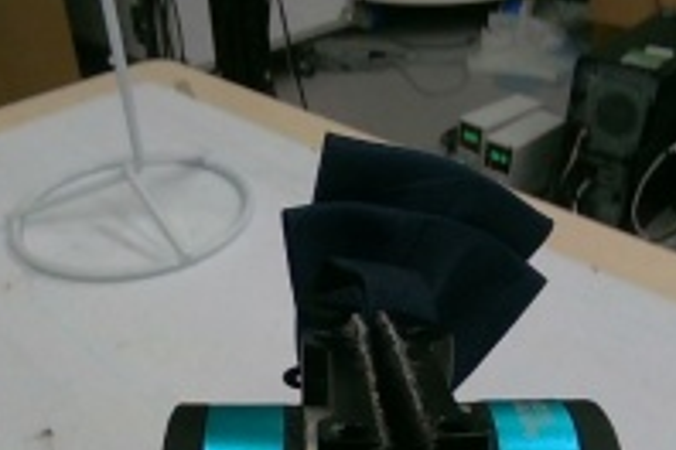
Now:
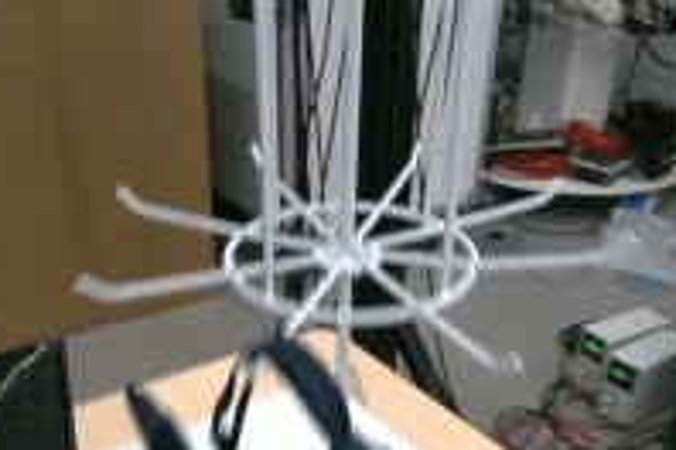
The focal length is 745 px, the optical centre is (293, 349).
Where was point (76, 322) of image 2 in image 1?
out of view
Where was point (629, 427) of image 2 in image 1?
hidden
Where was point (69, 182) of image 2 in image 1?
out of view
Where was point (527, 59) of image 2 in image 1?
out of view
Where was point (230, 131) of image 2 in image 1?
out of view
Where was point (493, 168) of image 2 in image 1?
out of view
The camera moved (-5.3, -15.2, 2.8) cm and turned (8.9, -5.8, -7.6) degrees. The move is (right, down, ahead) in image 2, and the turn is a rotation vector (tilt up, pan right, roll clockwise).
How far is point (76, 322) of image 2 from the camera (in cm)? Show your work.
Match in image 1: out of view, so can't triangulate
Estimated depth ~ 202.3 cm
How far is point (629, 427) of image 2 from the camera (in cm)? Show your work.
Match in image 1: hidden, so can't triangulate
Estimated depth ~ 166.2 cm
